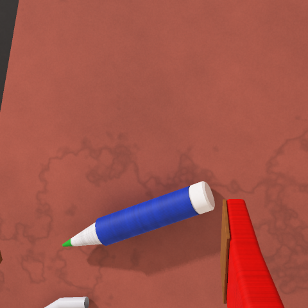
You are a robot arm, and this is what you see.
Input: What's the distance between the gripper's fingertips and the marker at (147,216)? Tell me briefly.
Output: The marker at (147,216) is 10.2 cm away.
